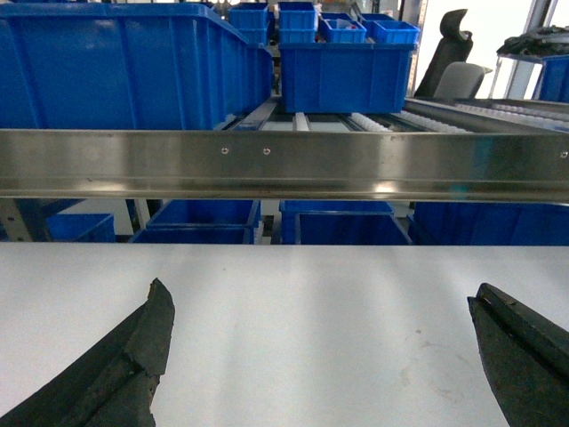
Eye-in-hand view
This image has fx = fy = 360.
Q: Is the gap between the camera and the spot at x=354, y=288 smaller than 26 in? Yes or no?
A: yes
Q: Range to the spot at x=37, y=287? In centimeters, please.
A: 50.3 cm
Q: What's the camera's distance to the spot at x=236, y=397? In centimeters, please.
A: 35.8 cm
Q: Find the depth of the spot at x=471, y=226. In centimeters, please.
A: 87.0 cm
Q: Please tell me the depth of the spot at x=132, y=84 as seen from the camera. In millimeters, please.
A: 480 mm
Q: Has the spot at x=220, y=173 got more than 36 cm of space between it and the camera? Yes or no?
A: yes
